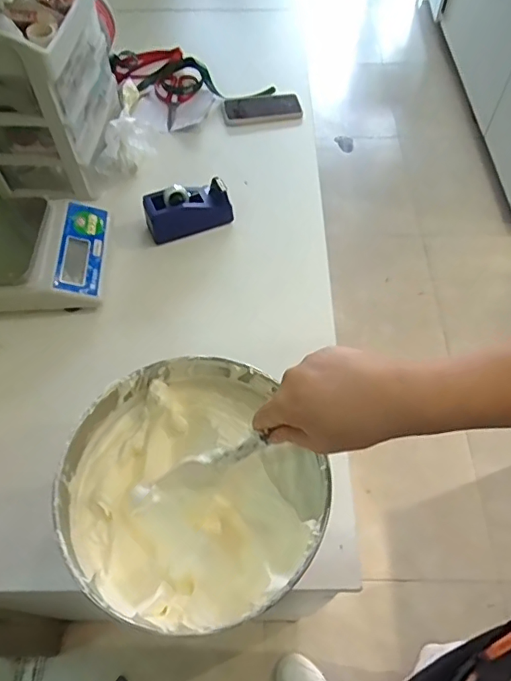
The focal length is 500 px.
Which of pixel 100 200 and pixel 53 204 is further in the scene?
pixel 100 200

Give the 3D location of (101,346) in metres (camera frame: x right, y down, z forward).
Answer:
(-0.246, 0.010, 0.795)

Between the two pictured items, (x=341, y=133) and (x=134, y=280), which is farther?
(x=341, y=133)

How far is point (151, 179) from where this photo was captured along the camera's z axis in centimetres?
100.4

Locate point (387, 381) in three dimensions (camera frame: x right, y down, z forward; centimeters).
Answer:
(9.2, 2.8, 34.6)

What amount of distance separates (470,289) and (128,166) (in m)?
1.384

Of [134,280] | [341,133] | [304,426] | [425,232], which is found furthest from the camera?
[341,133]

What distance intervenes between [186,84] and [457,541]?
1.357 metres

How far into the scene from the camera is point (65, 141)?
84.2 cm

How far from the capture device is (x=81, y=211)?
2.864 ft

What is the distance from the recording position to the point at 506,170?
6.835 feet

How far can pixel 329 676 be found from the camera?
120.2 centimetres

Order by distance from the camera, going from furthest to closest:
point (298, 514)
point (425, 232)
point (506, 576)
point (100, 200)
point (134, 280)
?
point (425, 232)
point (506, 576)
point (100, 200)
point (134, 280)
point (298, 514)

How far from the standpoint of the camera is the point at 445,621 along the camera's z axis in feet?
4.137

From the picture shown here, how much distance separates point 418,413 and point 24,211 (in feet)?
3.094

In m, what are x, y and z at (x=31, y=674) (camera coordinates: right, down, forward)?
(-0.553, 0.824, 1.226)

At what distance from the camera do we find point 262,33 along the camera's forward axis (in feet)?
5.041

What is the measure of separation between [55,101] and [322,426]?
2.329ft

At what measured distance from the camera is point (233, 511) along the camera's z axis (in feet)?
1.680

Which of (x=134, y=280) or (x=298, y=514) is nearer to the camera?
(x=298, y=514)

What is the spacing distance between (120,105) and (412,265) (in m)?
1.224

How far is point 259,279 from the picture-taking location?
2.948 ft

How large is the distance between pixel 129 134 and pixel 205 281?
300 millimetres
